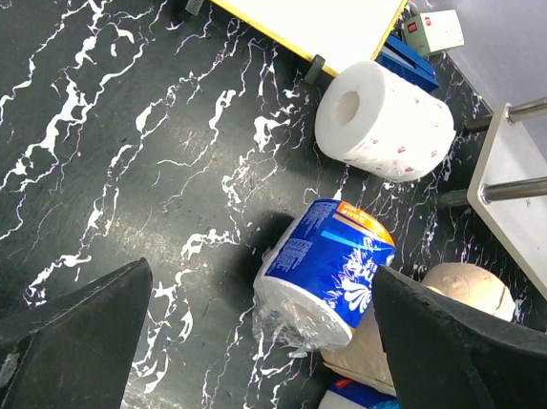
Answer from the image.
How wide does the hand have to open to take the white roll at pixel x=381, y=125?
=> ~0.099 m.
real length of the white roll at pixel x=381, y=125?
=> ~0.154 m.
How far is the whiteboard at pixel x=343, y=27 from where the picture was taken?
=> ~0.413 m.
